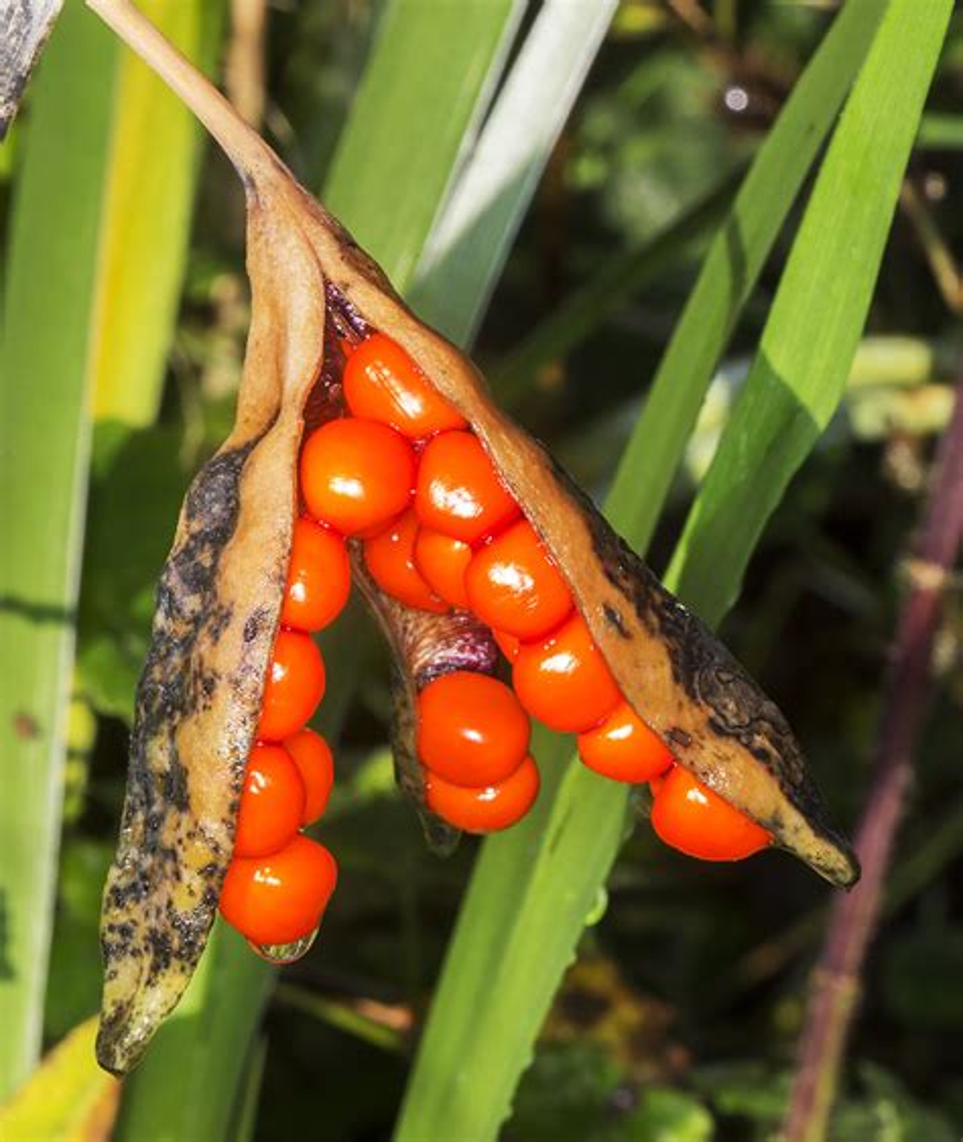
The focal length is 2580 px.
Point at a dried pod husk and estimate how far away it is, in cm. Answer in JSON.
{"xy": [208, 659], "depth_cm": 15.0}
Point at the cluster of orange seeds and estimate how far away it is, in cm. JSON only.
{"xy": [460, 712], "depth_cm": 16.3}
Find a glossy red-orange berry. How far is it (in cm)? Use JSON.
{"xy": [395, 391], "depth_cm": 15.8}
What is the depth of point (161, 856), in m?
0.15
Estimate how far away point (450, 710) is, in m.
0.16
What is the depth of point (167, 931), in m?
0.15
